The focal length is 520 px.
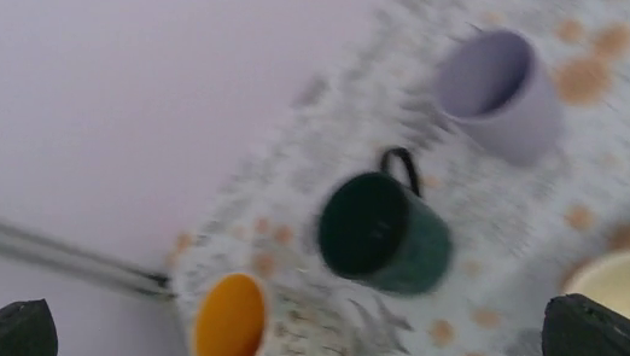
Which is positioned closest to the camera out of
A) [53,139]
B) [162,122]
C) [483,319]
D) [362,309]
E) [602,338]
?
[602,338]

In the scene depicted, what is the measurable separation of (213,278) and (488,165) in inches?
13.60

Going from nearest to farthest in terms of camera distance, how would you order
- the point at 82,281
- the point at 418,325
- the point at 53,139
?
the point at 418,325
the point at 53,139
the point at 82,281

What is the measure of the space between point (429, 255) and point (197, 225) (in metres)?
0.367

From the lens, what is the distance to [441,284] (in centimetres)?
45.2

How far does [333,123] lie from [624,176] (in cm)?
30.1

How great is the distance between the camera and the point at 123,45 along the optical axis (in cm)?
52.0

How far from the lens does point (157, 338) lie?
2.179ft

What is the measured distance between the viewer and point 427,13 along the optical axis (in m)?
0.582

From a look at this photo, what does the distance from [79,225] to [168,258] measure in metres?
0.128

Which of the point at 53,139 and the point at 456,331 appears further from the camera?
the point at 53,139

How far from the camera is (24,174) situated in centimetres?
55.8

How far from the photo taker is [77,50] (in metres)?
0.503

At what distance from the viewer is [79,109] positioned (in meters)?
0.541

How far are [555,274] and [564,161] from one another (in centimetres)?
9.1

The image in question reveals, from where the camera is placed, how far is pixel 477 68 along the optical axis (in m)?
0.413

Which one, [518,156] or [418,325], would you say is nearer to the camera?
[518,156]

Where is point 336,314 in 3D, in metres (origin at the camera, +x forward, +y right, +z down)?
(0.481, 0.018, 0.121)

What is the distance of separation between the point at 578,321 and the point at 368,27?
0.586m

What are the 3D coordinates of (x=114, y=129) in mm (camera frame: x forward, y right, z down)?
(574, -227, -54)

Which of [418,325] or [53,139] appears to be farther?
[53,139]

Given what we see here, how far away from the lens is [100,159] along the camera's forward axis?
588 mm

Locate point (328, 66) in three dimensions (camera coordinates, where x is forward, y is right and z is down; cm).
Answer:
(64.9, 1.6, -14.0)
